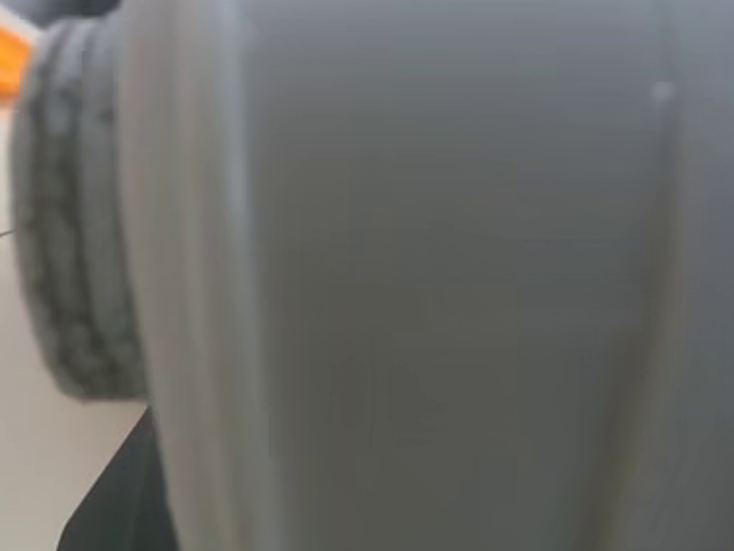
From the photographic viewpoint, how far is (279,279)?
0.157 feet

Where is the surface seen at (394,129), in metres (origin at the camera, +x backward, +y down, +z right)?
(-0.048, -0.009, 0.002)

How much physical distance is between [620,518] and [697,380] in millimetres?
11

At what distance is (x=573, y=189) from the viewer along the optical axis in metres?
0.05

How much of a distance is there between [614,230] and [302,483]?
0.03 meters

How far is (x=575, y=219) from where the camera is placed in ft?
0.16

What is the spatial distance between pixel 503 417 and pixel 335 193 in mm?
18

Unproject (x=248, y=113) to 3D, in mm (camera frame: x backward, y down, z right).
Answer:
(-47, -10, -7)

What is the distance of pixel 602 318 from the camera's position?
0.05 meters

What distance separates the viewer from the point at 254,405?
0.05 meters

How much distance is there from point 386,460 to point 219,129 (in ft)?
0.08

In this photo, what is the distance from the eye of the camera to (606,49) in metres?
0.05

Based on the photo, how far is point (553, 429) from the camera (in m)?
0.05

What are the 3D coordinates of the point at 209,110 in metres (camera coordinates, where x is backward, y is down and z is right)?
(-0.046, -0.010, -0.010)

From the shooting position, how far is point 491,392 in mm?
51

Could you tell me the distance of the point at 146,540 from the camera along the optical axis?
0.06m
